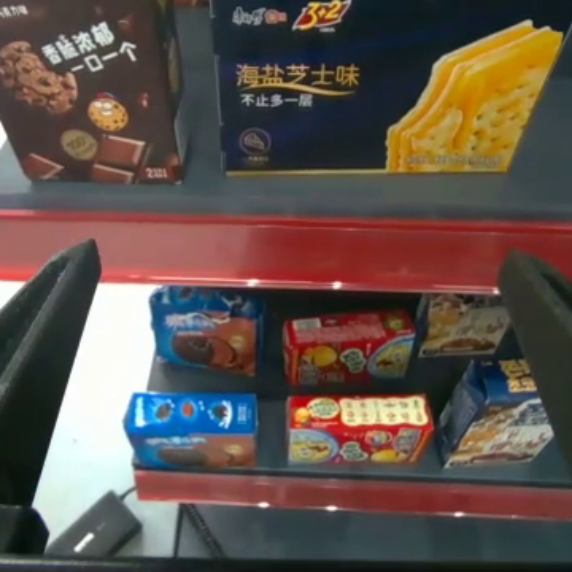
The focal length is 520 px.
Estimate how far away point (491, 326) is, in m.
0.613
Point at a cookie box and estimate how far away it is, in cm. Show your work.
Pixel: (355, 428)
Opposite edges: (288, 429), (432, 429)
Size in the image = 432 - 288 = 144 px
Actual size: about 14.6 cm
Distance from the camera = focal length * actual size / size in the image = 520 * 14.6 / 144 = 52.7 cm
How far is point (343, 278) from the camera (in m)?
0.293
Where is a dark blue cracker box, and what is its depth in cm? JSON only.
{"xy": [496, 429], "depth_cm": 51.1}
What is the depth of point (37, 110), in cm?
25.6
